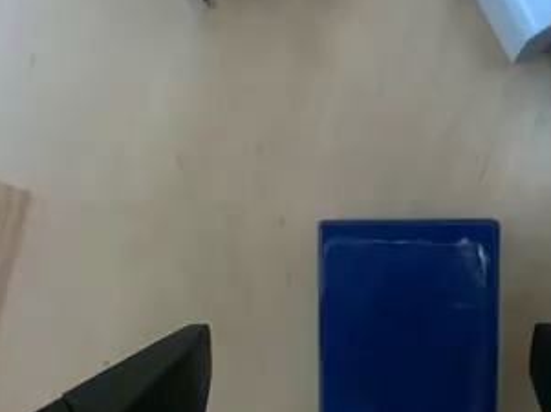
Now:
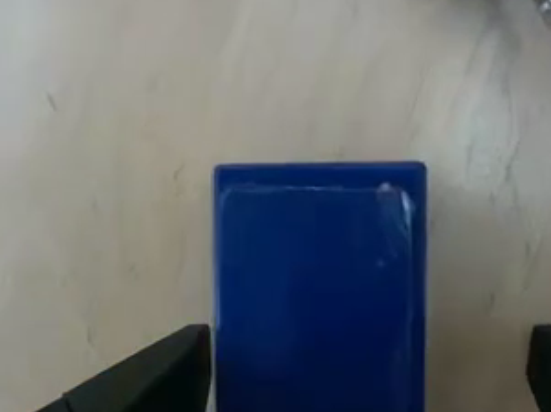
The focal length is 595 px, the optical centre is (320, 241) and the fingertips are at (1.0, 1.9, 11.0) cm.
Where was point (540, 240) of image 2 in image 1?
out of view
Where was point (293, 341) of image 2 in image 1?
[382, 368]
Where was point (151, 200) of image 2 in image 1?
[262, 243]
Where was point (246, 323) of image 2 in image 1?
[341, 352]
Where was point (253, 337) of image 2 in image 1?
[347, 364]
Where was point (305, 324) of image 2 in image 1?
[393, 354]
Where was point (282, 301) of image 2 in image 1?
[374, 335]
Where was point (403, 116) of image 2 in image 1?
[478, 171]
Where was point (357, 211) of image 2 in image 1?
[440, 262]
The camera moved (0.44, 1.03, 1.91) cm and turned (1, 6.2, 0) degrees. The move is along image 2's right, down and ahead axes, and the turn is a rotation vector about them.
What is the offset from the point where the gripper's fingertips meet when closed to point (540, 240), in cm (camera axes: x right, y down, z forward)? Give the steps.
In image 1: out of view, so can't triangulate
Estimated depth ≈ 10.8 cm
Right of the camera = (x − centre x) × depth / focal length = (540 − 320) × 10.8 / 595 = 4.0 cm
Down from the camera = (y − centre y) × depth / focal length = (240 − 241) × 10.8 / 595 = 0.0 cm
Offset = (right, down, depth) − fingertips = (4.0, 0.0, 10.8) − (1.0, 1.9, 11.0) = (3.0, -1.9, -0.2) cm
Between the fingers? no
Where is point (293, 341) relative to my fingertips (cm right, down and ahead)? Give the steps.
In image 1: (382, 368)
Lens distortion: small
With the camera's turn undone = (382, 368) rotated by (-1, -6.2, 0) degrees = (318, 378)
Parallax in y = 378 − 341 = 37 px
Pixels from centre = 378 − 241 = 137 px
Depth = (focal length × move down − pixels from centre × move ahead) / parallax = (595 × 1.03 − 137 × 1.91) / 37 = (612.85 − 261.67) / 37 = 351.18 / 37 = 9.5 cm
Right of the camera = (x − centre x) × depth / focal length = (293 − 320) × 9.5 / 595 = -0.4 cm
Down from the camera = (y − centre y) × depth / focal length = (341 − 241) × 9.5 / 595 = 1.6 cm
Offset = (right, down, depth) − fingertips = (-0.4, 1.6, 9.5) − (1.0, 1.9, 11.0) = (-1.4, -0.3, -1.5) cm
Between the fingers? yes
